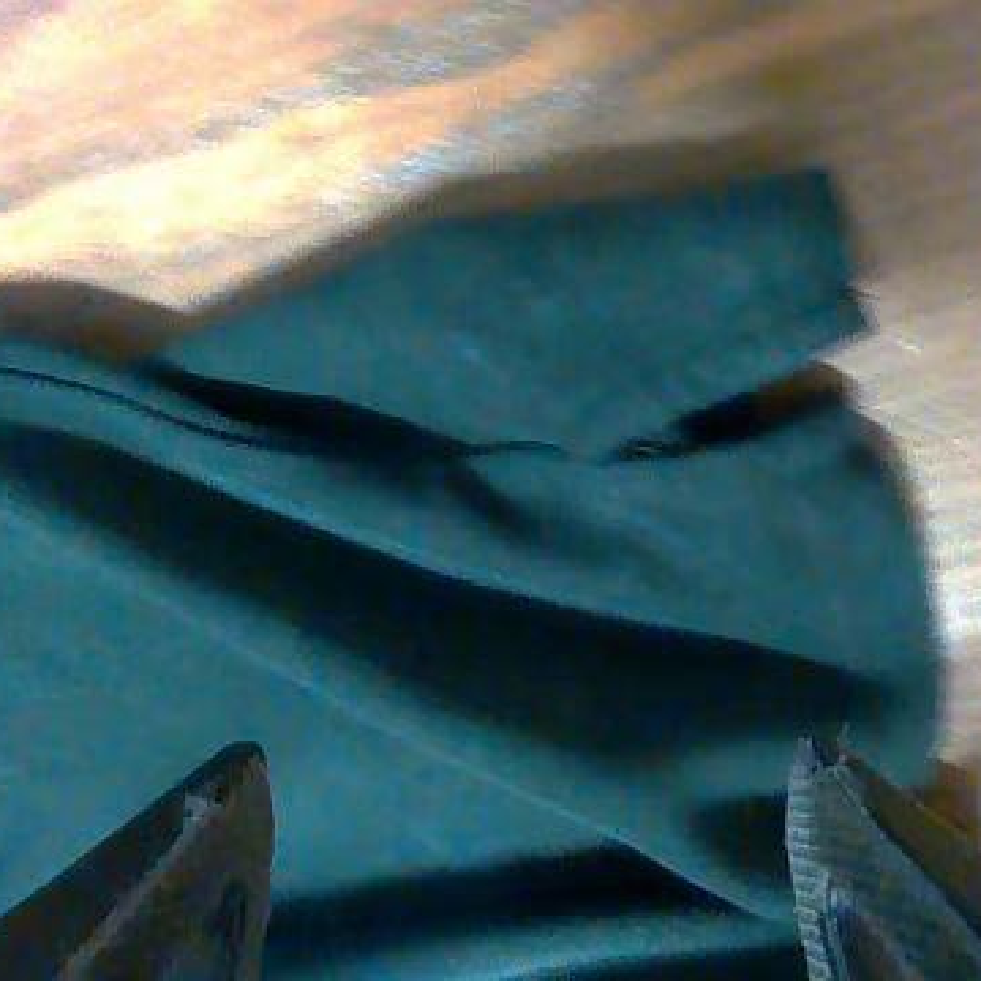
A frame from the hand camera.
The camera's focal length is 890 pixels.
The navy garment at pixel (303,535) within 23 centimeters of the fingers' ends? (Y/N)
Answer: Y
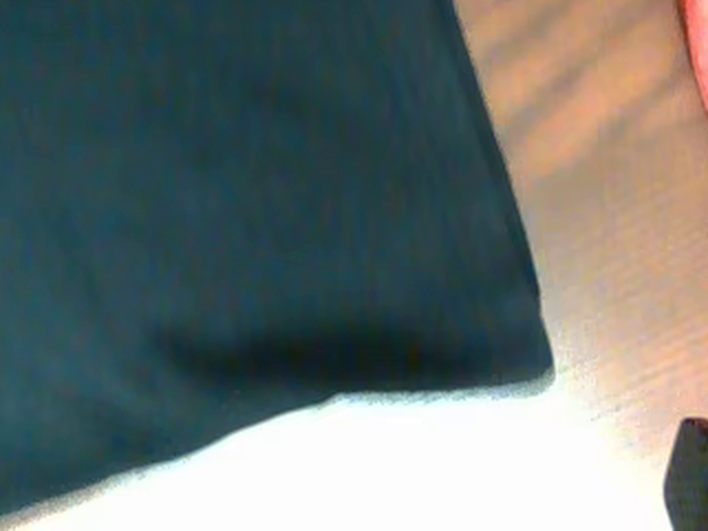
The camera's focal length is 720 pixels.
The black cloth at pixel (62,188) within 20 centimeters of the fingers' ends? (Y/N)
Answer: Y
